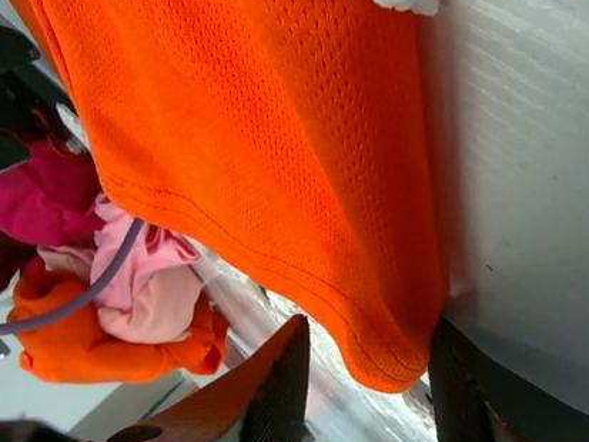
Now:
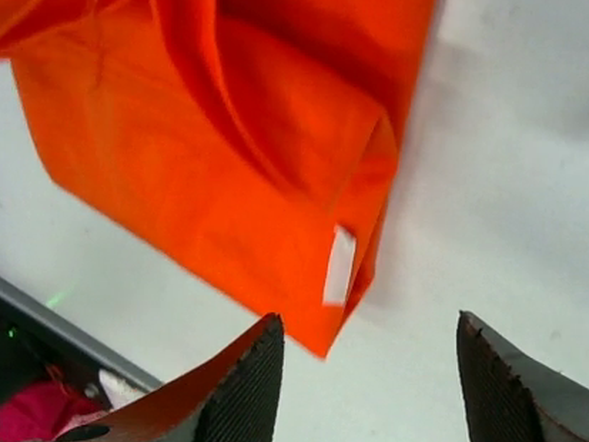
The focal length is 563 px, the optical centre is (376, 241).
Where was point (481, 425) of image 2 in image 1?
on the gripper
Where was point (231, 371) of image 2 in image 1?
on the gripper
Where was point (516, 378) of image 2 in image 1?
on the gripper
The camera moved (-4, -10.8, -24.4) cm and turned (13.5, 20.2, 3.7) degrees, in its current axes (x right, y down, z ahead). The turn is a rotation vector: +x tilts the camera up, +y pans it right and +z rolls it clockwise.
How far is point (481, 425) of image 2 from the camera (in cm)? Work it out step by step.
Same point in image 1: it moves with the camera, so can't triangulate
Depth ≈ 12.4 cm
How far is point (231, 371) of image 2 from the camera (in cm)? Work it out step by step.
Same point in image 1: it moves with the camera, so can't triangulate
Depth ≈ 10.1 cm
